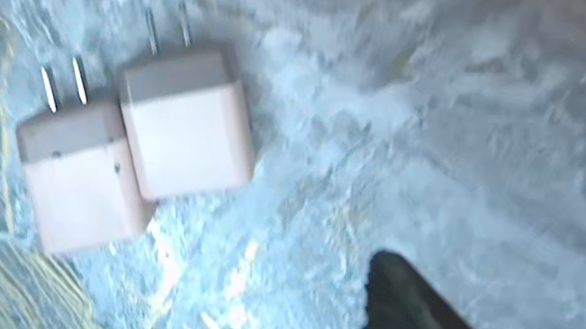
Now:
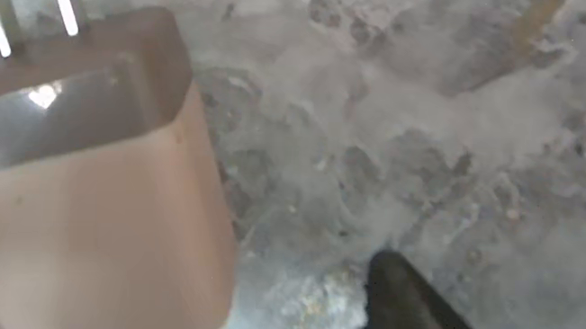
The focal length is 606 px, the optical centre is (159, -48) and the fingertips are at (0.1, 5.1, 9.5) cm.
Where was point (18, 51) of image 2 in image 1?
[159, 52]
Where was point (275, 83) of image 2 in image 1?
[279, 82]
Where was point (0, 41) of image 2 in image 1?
[152, 46]
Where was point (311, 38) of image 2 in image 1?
[297, 61]
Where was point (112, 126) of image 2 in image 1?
[210, 81]
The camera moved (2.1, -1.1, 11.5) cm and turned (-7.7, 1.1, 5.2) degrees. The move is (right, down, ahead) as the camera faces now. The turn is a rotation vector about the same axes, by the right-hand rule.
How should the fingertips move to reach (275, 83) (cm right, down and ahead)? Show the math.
Same point in image 1: (279, 82)
Lens distortion: small
Without the rotation = (279, 82) rotated by (7.7, -1.1, -5.2) degrees = (272, -12)
Parallax in y = -12 - 83 = -95 px
Pixels from centre = -12 - (-48) = 36 px
Depth = (focal length * move down - pixels from centre * move ahead) / parallax = (606 * (-1.1) - 36 * 11.5) / (-95) = (-666.6 - 414) / (-95) = -1080.6 / (-95) = 11.4 cm
Right of the camera: about 2.2 cm
Down from the camera: about 2.3 cm
From the fingertips = (right, down, depth) - fingertips = (2.2, 2.3, 11.4) - (0.1, 5.1, 9.5) = (2.1, -2.8, 1.9) cm
Between the fingers? no
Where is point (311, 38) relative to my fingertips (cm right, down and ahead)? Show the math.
Same point in image 1: (297, 61)
Lens distortion: small, but non-square pixels can throw off triangulation
Depth by eye: about 10.4 cm
Right of the camera = (x - centre x) * depth / focal length = (311 - 159) * 10.4 / 606 = 2.6 cm
Down from the camera = (y - centre y) * depth / focal length = (38 - (-48)) * 10.4 / 606 = 1.5 cm
From the fingertips = (right, down, depth) - fingertips = (2.6, 1.5, 10.4) - (0.1, 5.1, 9.5) = (2.5, -3.6, 0.9) cm
Between the fingers? no
